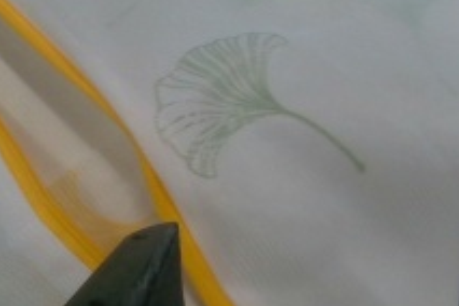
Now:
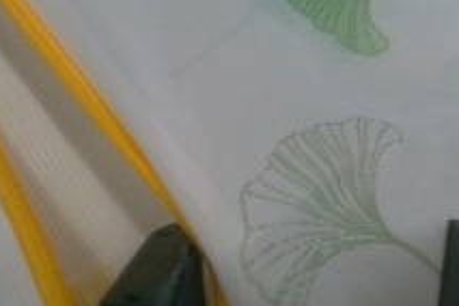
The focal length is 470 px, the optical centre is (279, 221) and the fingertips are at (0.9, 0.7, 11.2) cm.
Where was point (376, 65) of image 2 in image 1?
[270, 1]
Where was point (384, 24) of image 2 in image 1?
out of view
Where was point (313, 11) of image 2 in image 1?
out of view
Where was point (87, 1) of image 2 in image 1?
out of view
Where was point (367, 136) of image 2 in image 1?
[257, 43]
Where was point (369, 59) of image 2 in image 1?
out of view
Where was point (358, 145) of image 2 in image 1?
[250, 49]
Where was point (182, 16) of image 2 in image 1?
out of view
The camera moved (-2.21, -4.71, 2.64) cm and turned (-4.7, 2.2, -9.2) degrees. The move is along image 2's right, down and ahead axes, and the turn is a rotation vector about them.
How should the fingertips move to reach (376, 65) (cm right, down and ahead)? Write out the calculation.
In image 1: (270, 1)
Lens distortion: small
With the camera's turn undone = (270, 1) rotated by (4.7, -2.2, 9.2) degrees = (291, -48)
Shift in y = -48 - 65 = -113 px
Pixels from centre = -48 - 221 = -269 px
Depth = (focal length · move down - pixels from centre · move ahead) / shift = (470 · (-4.71) - (-269) · 2.64) / (-113) = (-2213.7 - (-710.16)) / (-113) = -1503.54 / (-113) = 13.3 cm
Right of the camera = (x - centre x) · depth / focal length = (376 - 279) · 13.3 / 470 = 2.7 cm
Down from the camera = (y - centre y) · depth / focal length = (65 - 221) · 13.3 / 470 = -4.4 cm
Offset = (right, down, depth) - fingertips = (2.7, -4.4, 13.3) - (0.9, 0.7, 11.2) = (1.8, -5.1, 2.1) cm
Would the fingertips close on that exact spot? no
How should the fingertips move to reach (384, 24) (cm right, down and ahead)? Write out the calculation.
In image 1: out of view, so can't triangulate
Estimated depth ≈ 13.8 cm
Right of the camera = (x - centre x) · depth / focal length = (384 - 279) · 13.8 / 470 = 3.1 cm
Down from the camera = (y - centre y) · depth / focal length = (24 - 221) · 13.8 / 470 = -5.8 cm
Offset = (right, down, depth) - fingertips = (3.1, -5.8, 13.8) - (0.9, 0.7, 11.2) = (2.2, -6.5, 2.6) cm
Would the fingertips close on that exact spot? no
